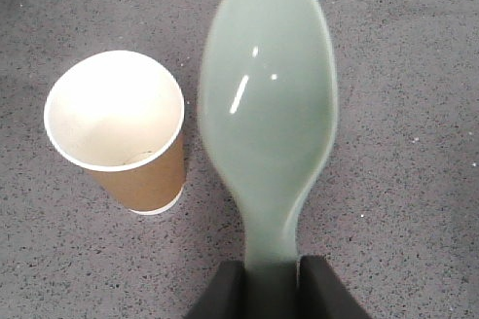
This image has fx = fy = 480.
For the mint-green spoon at column 267, row 83 versus the brown paper cup at column 114, row 112, closer to the camera is the mint-green spoon.
The breadth of the brown paper cup at column 114, row 112 is about 10 centimeters.
